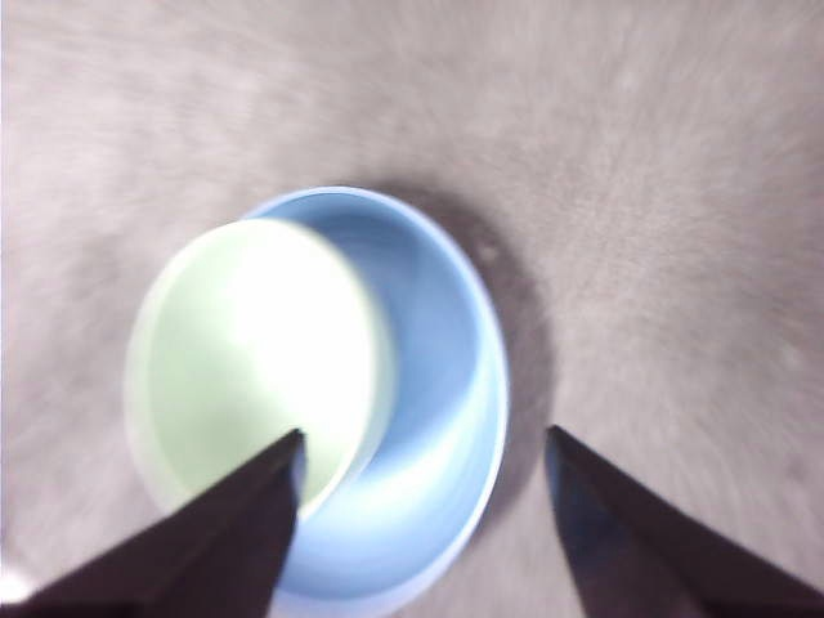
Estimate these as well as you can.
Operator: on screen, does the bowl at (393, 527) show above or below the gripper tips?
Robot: In the frame, the bowl at (393, 527) is below the gripper tips.
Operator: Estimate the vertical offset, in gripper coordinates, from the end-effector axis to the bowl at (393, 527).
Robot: The gripper should go 11.2 cm down.
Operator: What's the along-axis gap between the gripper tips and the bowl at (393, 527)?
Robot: The bowl at (393, 527) is 10.1 cm ahead.
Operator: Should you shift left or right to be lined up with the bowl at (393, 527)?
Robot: Left, judging by the image.
